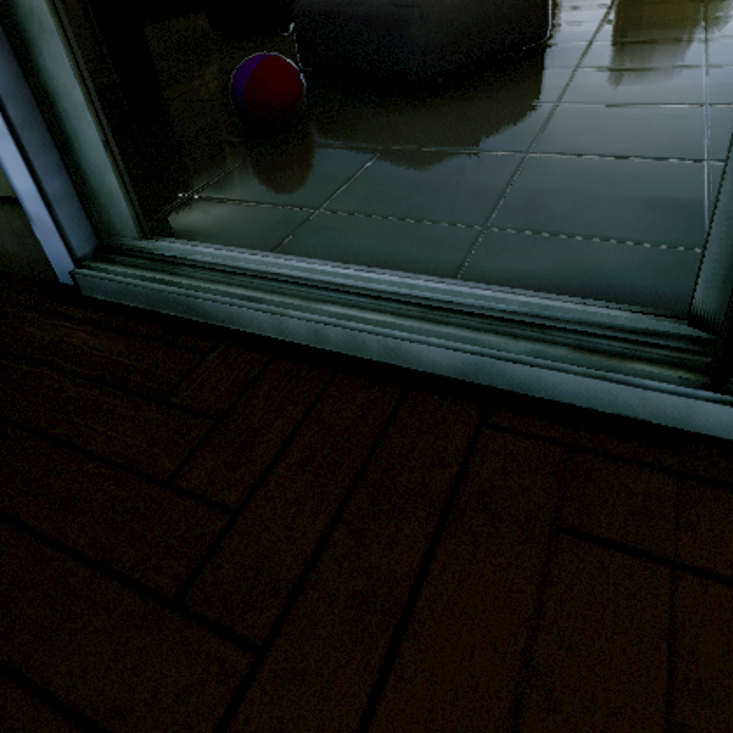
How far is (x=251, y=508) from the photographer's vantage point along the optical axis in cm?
87

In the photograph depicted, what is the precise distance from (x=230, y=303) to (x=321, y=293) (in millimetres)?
196

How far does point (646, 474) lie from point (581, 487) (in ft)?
0.31

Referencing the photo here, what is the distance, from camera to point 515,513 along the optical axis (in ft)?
2.68

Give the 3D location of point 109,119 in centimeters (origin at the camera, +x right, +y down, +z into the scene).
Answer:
(-118, -114, 242)

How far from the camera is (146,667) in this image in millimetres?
728

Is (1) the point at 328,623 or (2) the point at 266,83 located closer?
(1) the point at 328,623

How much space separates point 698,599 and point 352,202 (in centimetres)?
126

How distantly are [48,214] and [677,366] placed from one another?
4.47 ft

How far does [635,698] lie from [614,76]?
2341 millimetres

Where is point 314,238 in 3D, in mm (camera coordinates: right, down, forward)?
(-143, -353, 1476)

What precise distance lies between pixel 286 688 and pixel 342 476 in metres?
0.29

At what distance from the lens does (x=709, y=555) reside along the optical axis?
29.2 inches

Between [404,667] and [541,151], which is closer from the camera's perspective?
[404,667]

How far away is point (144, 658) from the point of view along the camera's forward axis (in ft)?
2.41

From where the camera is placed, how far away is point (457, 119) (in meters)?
2.04

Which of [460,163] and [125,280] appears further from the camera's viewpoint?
[460,163]

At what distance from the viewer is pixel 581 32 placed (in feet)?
9.37

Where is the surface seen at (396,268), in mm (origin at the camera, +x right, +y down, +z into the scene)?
(70, -242, 1316)

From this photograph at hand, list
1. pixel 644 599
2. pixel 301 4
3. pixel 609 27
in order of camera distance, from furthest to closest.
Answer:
pixel 609 27 > pixel 301 4 > pixel 644 599

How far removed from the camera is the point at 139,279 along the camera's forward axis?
1.33m

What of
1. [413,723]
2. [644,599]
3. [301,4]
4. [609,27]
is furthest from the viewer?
[609,27]

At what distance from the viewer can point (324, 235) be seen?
1.48 meters
